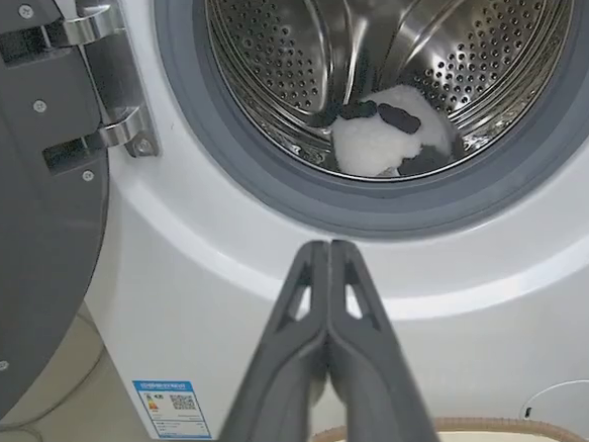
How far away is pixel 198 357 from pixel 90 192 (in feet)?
0.752

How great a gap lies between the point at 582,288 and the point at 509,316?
0.067 metres

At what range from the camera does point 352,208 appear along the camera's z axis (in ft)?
1.420

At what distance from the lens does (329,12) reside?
0.698 meters

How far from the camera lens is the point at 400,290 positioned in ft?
1.517

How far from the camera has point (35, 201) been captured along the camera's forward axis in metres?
0.349

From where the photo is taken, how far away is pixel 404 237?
1.425 feet

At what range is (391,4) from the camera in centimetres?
68.4

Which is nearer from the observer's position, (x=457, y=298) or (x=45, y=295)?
(x=45, y=295)

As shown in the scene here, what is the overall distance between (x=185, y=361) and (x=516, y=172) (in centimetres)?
37.7

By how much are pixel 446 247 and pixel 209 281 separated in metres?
0.217

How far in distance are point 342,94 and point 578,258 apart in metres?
0.452

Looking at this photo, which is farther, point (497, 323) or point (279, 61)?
point (279, 61)

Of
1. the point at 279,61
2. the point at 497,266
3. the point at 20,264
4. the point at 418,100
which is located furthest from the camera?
the point at 279,61

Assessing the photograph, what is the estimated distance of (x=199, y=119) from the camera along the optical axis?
1.310 feet

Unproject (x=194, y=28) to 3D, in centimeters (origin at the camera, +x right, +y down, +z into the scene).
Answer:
(-7.3, -14.0, 36.8)

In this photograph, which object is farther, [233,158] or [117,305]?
[117,305]

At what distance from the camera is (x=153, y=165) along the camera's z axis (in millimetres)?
429

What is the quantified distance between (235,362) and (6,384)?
0.209 m

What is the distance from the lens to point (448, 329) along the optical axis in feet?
1.500

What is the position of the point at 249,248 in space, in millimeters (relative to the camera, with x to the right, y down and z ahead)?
(-42, 25, 463)

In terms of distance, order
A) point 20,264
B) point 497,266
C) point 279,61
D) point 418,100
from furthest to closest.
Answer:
point 279,61, point 418,100, point 497,266, point 20,264

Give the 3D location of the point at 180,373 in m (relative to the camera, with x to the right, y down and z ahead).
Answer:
(-0.123, 0.165, 0.544)
